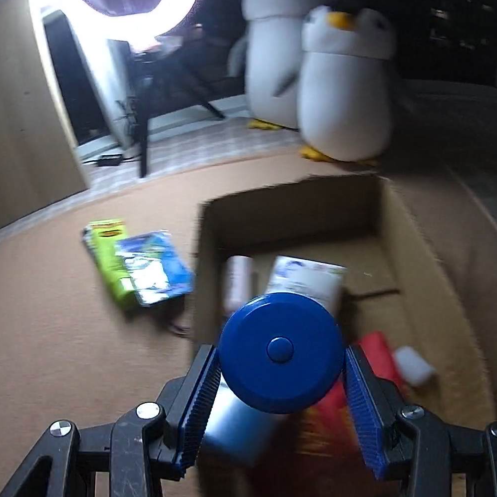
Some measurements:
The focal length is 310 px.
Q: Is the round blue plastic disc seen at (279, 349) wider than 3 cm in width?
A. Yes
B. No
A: A
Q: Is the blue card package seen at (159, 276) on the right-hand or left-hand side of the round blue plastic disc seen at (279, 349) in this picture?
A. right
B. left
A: B
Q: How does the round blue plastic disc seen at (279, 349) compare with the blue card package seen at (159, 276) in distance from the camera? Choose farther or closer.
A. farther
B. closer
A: B
